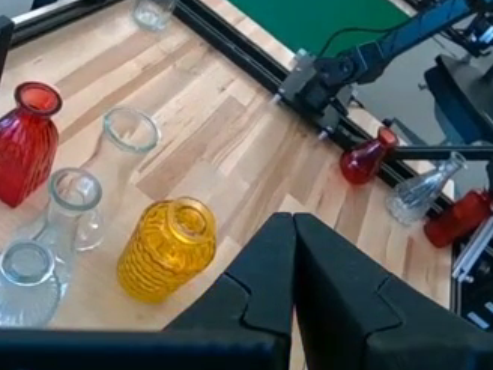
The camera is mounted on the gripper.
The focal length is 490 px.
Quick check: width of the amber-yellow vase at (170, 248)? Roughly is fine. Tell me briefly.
I'd say 6cm.
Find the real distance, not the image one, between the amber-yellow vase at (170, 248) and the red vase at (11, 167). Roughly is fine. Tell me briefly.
roughly 16cm
